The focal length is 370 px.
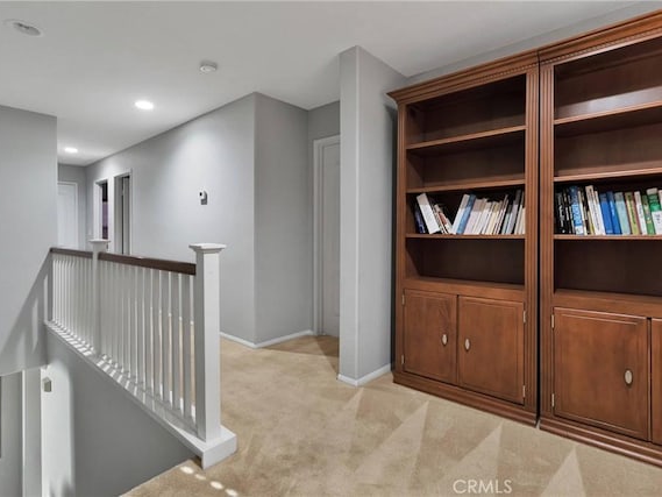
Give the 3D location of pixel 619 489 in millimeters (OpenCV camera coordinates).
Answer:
(1214, 1013, 1564)

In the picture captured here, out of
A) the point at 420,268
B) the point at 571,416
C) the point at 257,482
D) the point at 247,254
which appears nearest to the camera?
the point at 257,482

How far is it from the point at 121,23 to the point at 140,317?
1.83 meters

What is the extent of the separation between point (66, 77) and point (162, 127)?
56.4 inches

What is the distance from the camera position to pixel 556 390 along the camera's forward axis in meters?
2.02

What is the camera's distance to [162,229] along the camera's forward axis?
4722 millimetres

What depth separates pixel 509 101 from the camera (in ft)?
8.20

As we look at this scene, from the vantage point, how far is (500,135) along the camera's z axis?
228cm

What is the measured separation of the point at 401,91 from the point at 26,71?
2961 mm

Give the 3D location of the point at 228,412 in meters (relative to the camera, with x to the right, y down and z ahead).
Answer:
(-0.62, 0.99, 2.21)

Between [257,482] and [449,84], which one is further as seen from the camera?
[449,84]

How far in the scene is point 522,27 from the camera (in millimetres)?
2328

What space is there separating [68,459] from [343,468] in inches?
121

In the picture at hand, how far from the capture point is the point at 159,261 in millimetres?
2065

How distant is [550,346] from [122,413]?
104 inches

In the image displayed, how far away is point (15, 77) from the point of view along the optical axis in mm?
3013

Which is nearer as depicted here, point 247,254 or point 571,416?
point 571,416

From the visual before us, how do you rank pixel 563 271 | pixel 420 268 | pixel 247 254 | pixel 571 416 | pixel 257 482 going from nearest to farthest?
1. pixel 257 482
2. pixel 571 416
3. pixel 563 271
4. pixel 420 268
5. pixel 247 254

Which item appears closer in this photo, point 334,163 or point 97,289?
point 97,289

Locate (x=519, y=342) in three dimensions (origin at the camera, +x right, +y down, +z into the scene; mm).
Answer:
(1086, 543, 2136)

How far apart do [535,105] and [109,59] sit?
2.95 meters

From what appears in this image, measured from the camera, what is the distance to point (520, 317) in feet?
7.01

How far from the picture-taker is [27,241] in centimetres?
382
